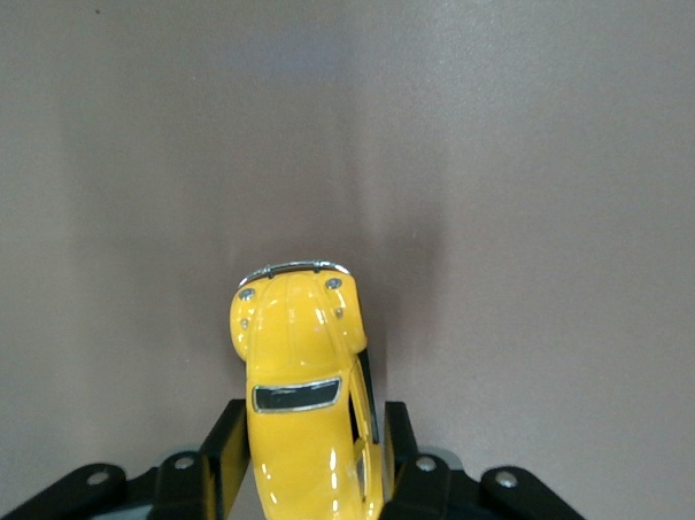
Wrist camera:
Question: Tell me the distance from the viewpoint to the yellow beetle car located at column 308, row 412. (Unit: inches)
Answer: 5.4

Question: Give me the range from the camera to the spot at pixel column 526, row 285. (Unit: inches)
Answer: 6.5

Question: Estimate the real-world distance between the spot at pixel column 648, row 95 and the yellow beetle car located at column 308, row 412. (Unit: inches)
Answer: 6.3

Question: I'd like the distance from the camera to the spot at pixel column 648, row 95. (Unit: inches)
Answer: 6.1

Question: From this vantage point, how far off is the spot at pixel column 537, row 455, in inches?
Answer: 6.8

